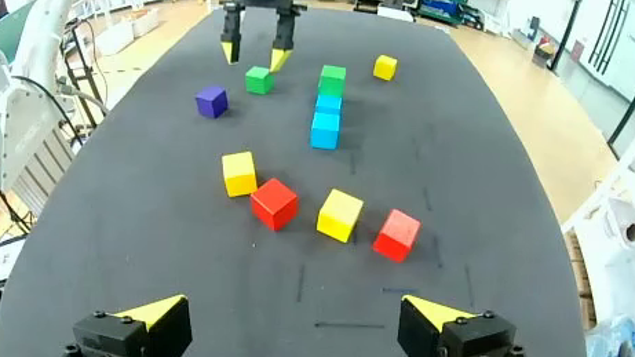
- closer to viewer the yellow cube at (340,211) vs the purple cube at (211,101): The yellow cube.
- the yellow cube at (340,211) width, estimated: 3.0 cm.
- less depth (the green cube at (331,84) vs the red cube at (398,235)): The red cube.
